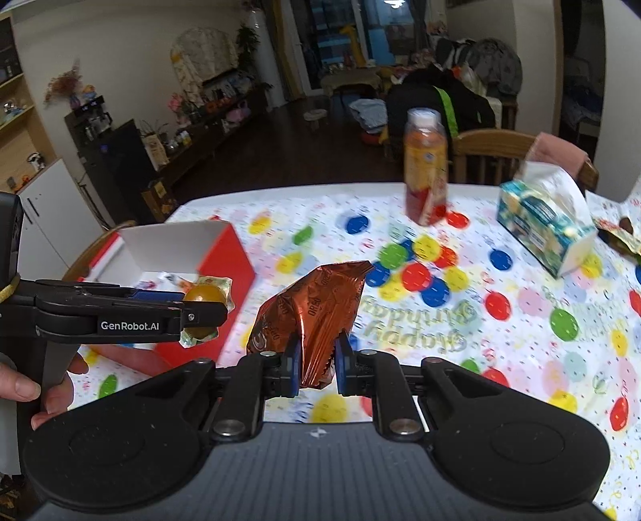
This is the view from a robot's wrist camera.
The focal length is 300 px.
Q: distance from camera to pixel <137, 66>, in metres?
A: 2.064 metres, roughly.
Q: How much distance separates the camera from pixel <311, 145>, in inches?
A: That's 105.9 inches.
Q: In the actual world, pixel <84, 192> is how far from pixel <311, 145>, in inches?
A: It comes to 80.1 inches.
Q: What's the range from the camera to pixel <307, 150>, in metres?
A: 2.631 metres, roughly.
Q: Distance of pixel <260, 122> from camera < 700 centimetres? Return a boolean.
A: True
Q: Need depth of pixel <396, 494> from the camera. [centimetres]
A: Approximately 3.8 centimetres.
